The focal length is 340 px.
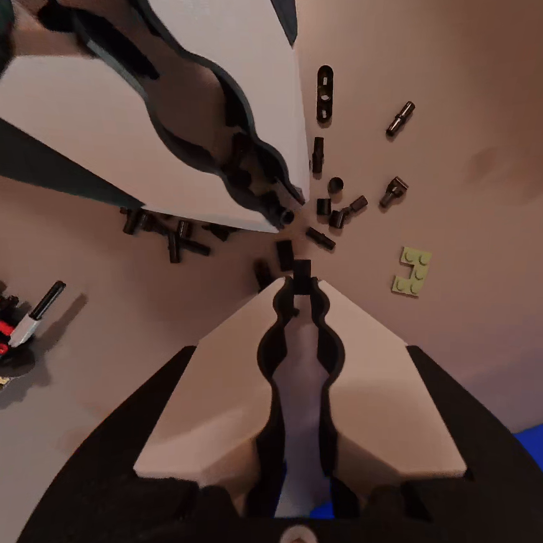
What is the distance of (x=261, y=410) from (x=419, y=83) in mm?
173

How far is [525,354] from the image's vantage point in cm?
18.0

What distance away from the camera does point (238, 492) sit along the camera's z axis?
6.7cm

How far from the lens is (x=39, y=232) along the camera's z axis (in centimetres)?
19.4

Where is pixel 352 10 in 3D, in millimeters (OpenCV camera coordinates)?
(40, -119, 170)

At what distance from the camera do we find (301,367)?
0.631 ft

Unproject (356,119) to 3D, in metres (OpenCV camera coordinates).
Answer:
(0.044, -0.074, 0.175)

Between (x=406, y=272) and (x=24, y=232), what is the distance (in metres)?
0.205

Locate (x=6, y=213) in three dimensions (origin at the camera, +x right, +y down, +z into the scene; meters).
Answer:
(-0.134, -0.027, 0.194)

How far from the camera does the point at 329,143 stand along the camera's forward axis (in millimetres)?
177

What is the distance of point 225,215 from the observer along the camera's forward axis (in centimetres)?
12.8

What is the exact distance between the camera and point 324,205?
0.572 feet

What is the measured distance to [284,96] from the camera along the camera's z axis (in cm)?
11.1

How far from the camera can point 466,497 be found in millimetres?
52

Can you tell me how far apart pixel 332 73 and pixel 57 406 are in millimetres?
238
